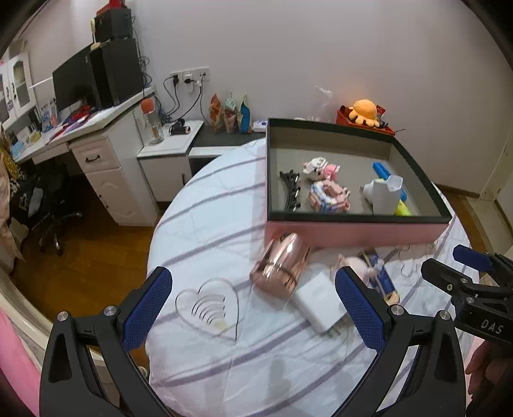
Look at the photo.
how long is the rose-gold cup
about 65 mm
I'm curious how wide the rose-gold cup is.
about 40 mm
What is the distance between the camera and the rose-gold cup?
about 166 mm
